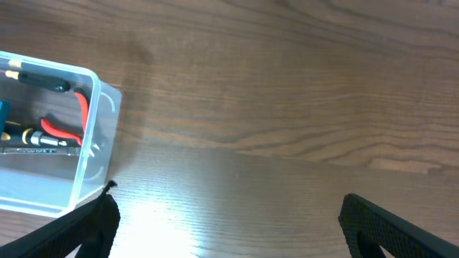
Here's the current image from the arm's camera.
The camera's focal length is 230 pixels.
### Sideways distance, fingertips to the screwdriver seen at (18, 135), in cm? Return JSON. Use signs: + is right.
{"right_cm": -32}

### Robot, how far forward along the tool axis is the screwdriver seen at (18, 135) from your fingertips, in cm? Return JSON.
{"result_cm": 24}

